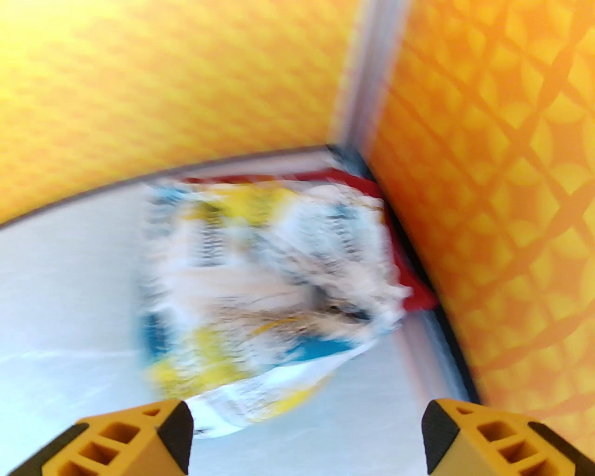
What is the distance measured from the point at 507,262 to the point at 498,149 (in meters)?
0.107

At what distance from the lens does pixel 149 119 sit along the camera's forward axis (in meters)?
0.352

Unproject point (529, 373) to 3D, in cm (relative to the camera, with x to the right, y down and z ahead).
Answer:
(22.9, 11.9, 22.4)

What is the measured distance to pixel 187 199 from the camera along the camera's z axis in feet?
0.969

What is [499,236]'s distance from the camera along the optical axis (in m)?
0.255

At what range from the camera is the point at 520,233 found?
0.744 feet

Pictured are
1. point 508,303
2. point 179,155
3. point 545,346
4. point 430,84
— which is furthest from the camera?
point 179,155

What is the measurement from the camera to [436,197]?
13.28 inches

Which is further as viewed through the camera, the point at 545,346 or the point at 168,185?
the point at 168,185

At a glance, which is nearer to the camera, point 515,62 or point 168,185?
point 515,62

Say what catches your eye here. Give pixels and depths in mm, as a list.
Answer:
- dark red T-shirt (415, 294): 355 mm
- printed garment (260, 288): 260 mm

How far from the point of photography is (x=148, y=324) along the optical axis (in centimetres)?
25.3

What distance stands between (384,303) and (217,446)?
0.663ft

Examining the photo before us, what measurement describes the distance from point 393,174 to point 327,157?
0.114 m

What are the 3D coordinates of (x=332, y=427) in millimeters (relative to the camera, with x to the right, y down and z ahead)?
(32, 166, 262)

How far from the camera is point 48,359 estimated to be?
25.2 cm

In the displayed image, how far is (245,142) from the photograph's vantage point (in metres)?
0.443

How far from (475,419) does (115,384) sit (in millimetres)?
318
